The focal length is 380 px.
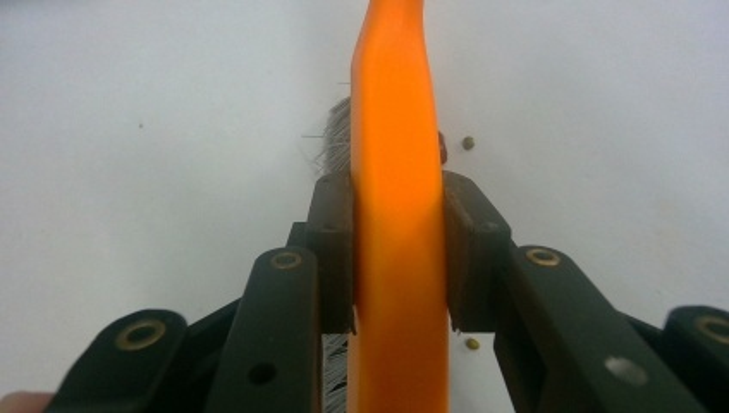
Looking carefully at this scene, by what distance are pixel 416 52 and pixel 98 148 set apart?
16.4 centimetres

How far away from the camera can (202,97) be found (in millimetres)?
180

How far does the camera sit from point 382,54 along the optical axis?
86mm

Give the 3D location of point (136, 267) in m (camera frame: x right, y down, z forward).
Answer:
(-0.096, 0.026, 0.157)

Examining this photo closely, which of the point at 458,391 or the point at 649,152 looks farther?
the point at 649,152

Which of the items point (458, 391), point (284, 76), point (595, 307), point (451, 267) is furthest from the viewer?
point (284, 76)

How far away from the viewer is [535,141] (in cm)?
16.5

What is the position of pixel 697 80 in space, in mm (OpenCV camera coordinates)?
(153, -58, 171)

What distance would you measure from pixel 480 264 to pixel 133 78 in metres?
0.193

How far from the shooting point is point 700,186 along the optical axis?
0.512ft

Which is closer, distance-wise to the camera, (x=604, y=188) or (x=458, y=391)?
(x=458, y=391)

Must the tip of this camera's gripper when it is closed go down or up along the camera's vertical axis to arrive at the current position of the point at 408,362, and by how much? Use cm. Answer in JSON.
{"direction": "down", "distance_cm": 2.8}

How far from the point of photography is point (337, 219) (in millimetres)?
79

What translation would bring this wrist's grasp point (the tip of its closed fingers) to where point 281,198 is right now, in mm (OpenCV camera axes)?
(-45, -10, 51)

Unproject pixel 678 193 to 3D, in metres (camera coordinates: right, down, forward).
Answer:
(0.132, -0.005, 0.156)

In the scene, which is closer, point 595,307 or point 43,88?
point 595,307

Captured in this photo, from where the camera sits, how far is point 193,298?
0.152 metres

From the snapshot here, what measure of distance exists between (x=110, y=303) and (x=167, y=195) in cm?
5.0

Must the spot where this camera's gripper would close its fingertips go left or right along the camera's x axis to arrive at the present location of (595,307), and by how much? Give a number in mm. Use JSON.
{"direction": "right", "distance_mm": 28}

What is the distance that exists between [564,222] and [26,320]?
0.740ft

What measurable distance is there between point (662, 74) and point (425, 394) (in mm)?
185

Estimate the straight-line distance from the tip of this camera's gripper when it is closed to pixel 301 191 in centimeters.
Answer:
6.4

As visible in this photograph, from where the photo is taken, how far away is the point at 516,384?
0.069 m

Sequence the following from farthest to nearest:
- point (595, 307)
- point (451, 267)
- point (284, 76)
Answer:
point (284, 76)
point (451, 267)
point (595, 307)

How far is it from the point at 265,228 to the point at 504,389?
11.2 centimetres

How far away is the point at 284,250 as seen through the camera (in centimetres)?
7.6

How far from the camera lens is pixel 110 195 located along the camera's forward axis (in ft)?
0.550
